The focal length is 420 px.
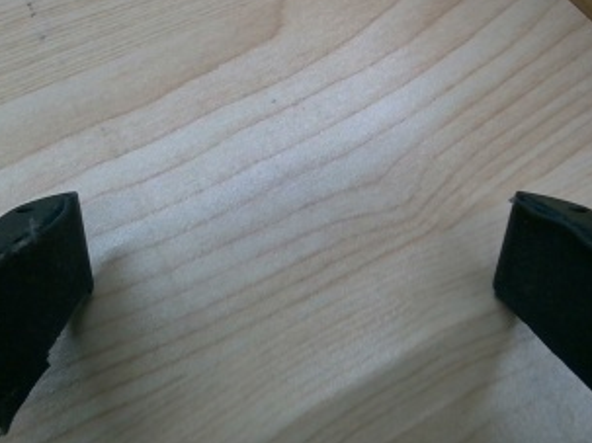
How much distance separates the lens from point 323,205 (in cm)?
10.2

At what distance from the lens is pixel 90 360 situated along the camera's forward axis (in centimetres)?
8.4

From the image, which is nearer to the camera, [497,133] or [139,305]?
[139,305]

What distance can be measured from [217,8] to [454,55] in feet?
0.229

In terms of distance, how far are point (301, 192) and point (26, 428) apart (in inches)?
2.99

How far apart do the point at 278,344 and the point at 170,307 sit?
2.4 cm

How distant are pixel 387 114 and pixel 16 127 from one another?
97 millimetres

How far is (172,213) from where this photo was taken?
0.098m

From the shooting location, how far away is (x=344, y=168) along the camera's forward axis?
4.18 inches

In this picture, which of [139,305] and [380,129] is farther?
[380,129]

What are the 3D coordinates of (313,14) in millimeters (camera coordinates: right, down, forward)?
(5, -61, 125)

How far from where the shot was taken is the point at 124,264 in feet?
0.303

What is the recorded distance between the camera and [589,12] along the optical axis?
0.131 m

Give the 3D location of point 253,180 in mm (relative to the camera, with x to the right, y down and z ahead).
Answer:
(-11, -10, 103)

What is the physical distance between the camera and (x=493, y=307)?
0.096 m

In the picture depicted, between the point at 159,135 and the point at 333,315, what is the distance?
6.2 cm

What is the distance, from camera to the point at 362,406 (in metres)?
0.086

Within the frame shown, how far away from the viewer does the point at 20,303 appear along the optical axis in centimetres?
6.2

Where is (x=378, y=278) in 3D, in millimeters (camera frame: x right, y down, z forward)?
(18, 13, 96)

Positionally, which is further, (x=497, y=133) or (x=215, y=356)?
(x=497, y=133)

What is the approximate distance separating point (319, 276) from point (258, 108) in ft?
0.155
